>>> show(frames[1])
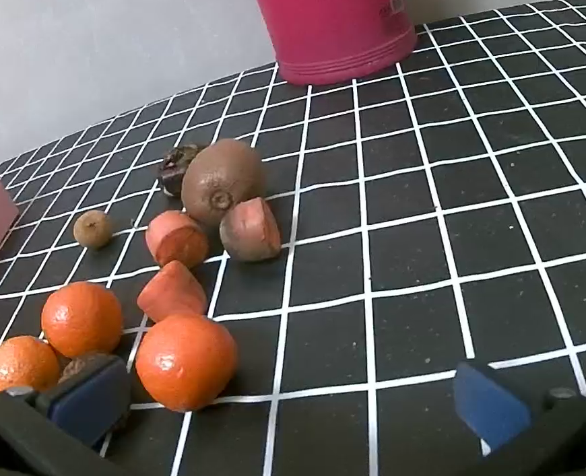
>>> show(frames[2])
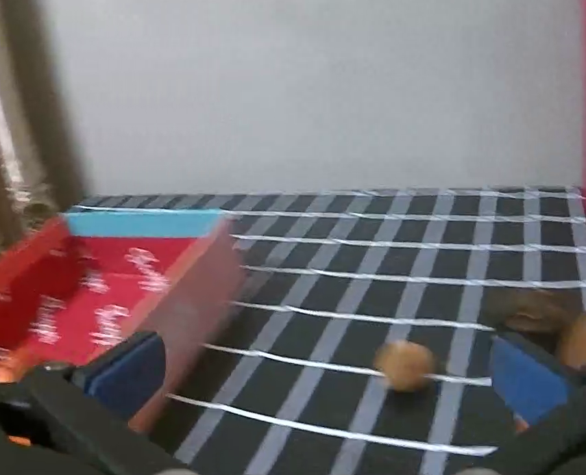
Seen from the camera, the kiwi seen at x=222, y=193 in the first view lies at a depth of 266 mm.
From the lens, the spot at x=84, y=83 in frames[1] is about 559 mm away.
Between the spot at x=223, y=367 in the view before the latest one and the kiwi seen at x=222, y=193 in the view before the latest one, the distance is 108 mm.
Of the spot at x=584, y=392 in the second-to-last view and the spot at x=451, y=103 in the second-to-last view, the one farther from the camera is the spot at x=451, y=103 in the second-to-last view.
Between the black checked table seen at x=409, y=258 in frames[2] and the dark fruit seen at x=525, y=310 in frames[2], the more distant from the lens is the black checked table.
